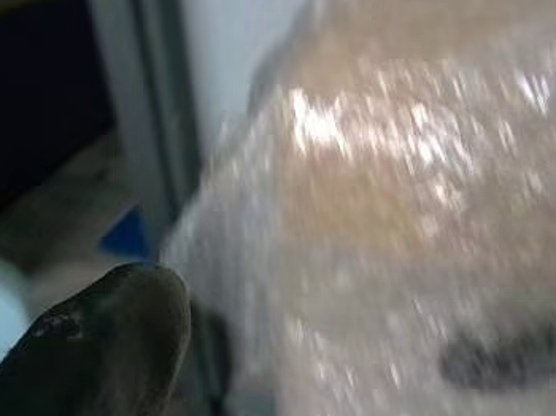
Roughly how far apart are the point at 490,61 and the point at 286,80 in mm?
53

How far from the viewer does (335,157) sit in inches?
6.52

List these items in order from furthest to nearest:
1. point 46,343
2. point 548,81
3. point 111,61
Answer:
point 111,61
point 548,81
point 46,343

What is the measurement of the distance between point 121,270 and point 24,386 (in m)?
0.032

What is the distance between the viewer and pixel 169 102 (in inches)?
29.61

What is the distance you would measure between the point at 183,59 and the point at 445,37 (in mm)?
615

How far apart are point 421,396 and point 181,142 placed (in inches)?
25.27

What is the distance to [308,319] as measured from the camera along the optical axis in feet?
0.598

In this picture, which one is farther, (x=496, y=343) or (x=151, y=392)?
(x=496, y=343)

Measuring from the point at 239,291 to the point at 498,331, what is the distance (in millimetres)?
79

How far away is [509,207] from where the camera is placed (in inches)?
5.78

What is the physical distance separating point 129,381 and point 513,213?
0.101m

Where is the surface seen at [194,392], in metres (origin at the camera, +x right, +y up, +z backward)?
(-0.118, -0.266, -0.930)

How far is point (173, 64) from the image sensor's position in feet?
2.420

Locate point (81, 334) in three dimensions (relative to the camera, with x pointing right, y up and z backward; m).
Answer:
(-0.022, -0.015, -0.076)

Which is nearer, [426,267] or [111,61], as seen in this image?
[426,267]

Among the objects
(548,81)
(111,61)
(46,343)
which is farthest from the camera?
(111,61)

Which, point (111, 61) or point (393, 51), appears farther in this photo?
point (111, 61)

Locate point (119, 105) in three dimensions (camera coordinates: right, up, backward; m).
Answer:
(-0.175, 0.114, -0.764)

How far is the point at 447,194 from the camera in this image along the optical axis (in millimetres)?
153

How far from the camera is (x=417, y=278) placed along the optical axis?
162 millimetres

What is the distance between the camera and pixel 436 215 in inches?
6.13

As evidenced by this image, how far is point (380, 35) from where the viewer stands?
172mm
